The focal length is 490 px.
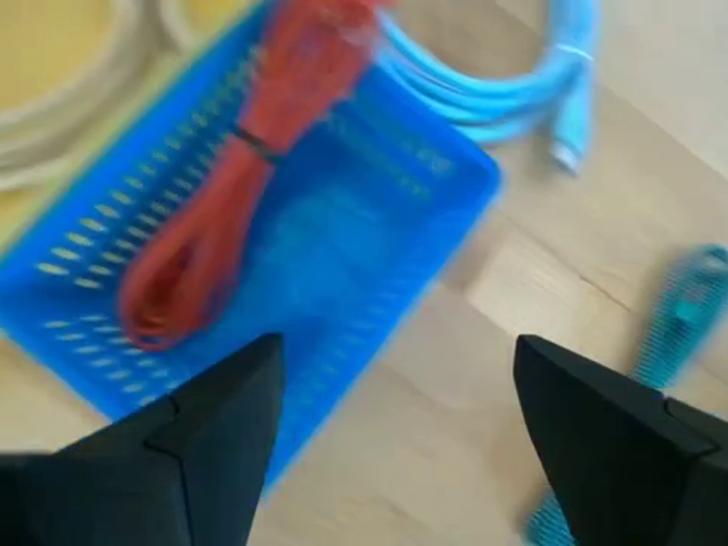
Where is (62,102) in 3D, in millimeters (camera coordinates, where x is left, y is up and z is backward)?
(126, 72, -204)

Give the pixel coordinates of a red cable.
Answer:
(217, 213)

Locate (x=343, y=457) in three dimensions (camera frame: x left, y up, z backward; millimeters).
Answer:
(9, -82, -220)

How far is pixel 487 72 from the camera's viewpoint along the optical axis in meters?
0.256

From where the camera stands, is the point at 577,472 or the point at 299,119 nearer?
the point at 577,472

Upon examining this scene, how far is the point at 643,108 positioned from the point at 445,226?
15.4 centimetres

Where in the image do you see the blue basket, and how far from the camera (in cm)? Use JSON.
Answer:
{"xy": [329, 260], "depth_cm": 23.1}

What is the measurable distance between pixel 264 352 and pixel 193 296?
11.6cm

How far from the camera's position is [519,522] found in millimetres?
227

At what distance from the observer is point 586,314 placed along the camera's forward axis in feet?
0.803

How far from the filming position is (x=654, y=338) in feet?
0.780

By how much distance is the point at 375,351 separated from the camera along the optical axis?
0.172 m

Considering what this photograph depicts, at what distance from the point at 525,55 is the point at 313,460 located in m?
0.229

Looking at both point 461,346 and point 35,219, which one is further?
point 461,346

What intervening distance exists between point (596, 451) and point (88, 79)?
22.8 cm

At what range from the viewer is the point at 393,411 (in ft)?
0.741

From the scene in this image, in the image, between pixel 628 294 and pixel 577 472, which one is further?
pixel 628 294

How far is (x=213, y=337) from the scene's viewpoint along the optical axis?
0.718 ft

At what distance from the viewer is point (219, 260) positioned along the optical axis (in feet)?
0.649
